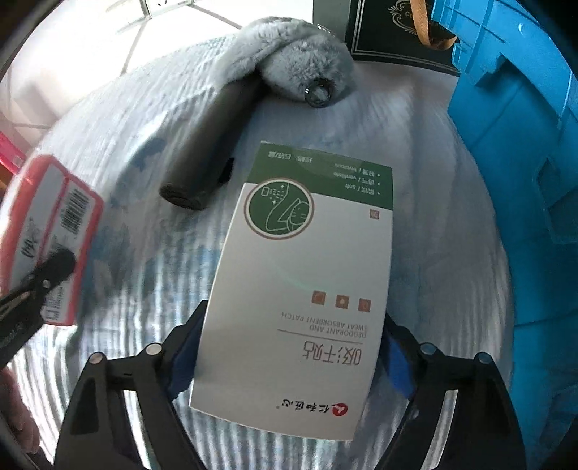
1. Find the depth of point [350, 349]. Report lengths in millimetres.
roughly 73 millimetres
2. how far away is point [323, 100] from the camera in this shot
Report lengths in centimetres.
roughly 15.7 centimetres
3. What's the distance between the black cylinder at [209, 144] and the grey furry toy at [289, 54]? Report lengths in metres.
roughly 0.093 metres
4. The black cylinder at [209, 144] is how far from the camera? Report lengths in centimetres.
roughly 12.2 centimetres
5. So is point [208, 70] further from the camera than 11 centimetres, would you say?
yes
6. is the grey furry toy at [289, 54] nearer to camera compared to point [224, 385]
no
